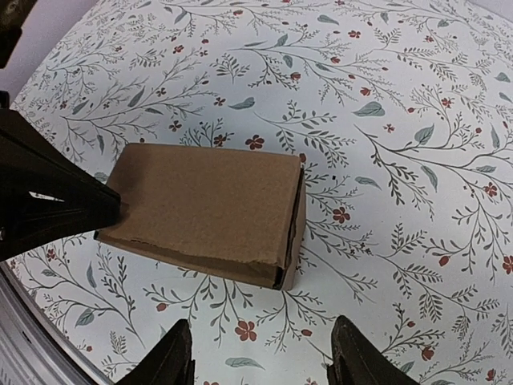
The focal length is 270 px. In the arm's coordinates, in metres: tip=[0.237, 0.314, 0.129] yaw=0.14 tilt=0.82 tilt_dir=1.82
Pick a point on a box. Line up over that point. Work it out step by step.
Box: at (216, 212)
Where the gripper would land: (279, 313)
Offset right in the picture ≈ -0.018 m
Offset up in the picture ≈ 0.050 m
Picture right, in the arm's axes = (cos(yaw), sin(yaw)) = (cos(0.14), sin(0.14)) = (0.990, 0.140)
Picture up, in the arm's axes = (-sin(yaw), cos(yaw)) = (-0.140, 0.990)
Move = offset right · picture right + offset up · picture up = -0.018 · (0.990, 0.140) + 0.050 · (-0.140, 0.990) = (-0.025, 0.047) m
New position = tip + move = (0.237, 0.314) + (-0.025, 0.047) = (0.212, 0.361) m
Distance to move = √((-0.025)² + 0.047²) = 0.053 m
Already lined up (within 0.02 m)? 0.053 ≥ 0.02, so no
